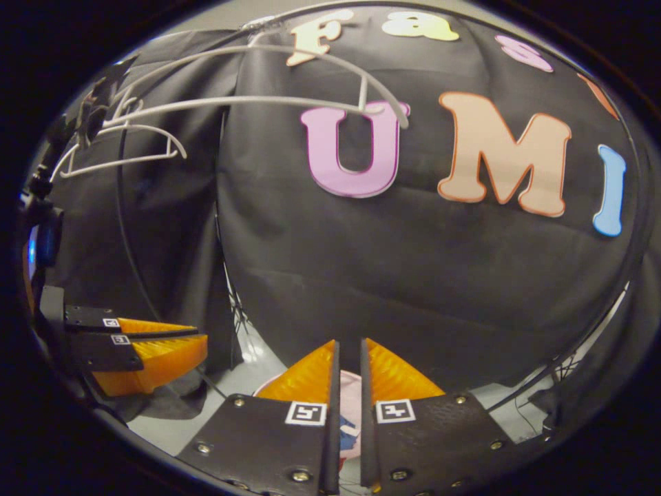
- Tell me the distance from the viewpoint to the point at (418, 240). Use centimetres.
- 43.9 centimeters
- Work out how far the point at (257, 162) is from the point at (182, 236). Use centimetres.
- 34.3 centimeters
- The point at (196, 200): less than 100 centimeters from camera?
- yep
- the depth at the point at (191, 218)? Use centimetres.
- 58.3 centimeters
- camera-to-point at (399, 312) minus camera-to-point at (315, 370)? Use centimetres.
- 39.8 centimeters
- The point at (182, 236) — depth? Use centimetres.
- 57.1 centimeters
